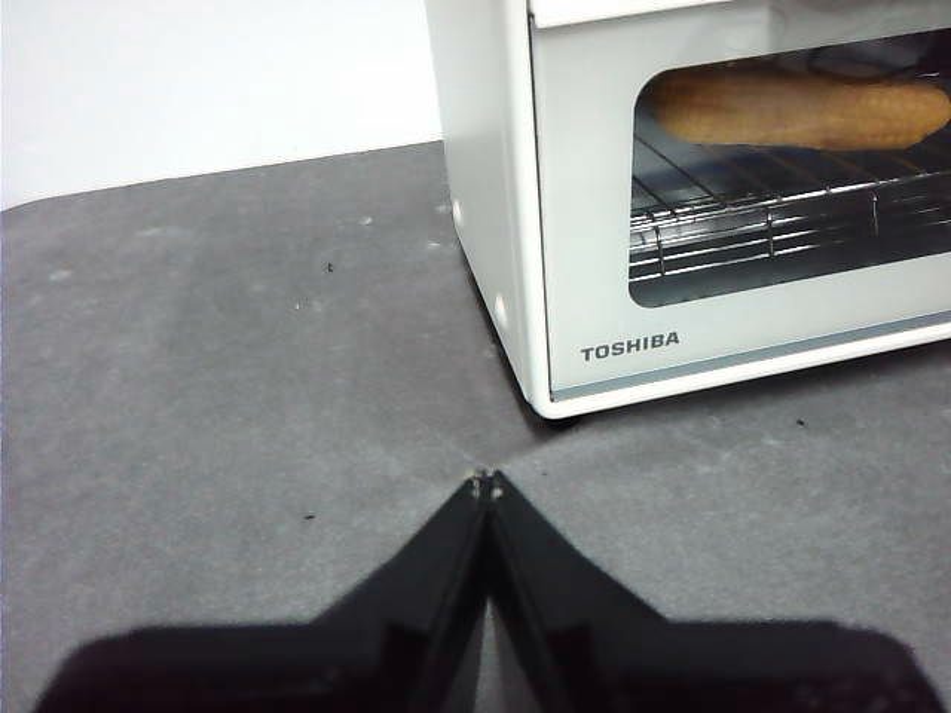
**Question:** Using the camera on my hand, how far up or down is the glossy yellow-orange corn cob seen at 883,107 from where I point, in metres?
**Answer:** up 0.070 meters

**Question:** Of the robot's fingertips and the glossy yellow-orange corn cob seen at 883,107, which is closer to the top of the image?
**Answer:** the glossy yellow-orange corn cob seen at 883,107

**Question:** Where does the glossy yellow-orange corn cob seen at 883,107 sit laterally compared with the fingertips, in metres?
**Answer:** right 0.152 meters

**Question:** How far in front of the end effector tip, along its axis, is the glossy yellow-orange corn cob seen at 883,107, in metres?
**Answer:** 0.174 meters

